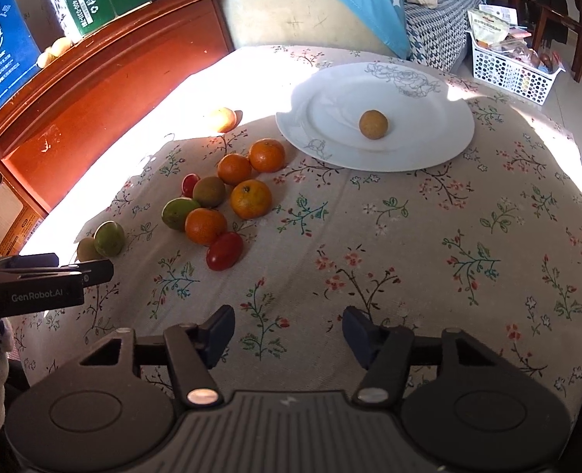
the spot at pixel (442,168) distance from lens - 221 millimeters
sensor-to-spot at pixel (124,183) distance - 296 millimeters
the spot at pixel (422,271) camera depth - 173 millimeters
the spot at pixel (161,301) ↔ the spot at pixel (146,135) distance - 265 millimeters
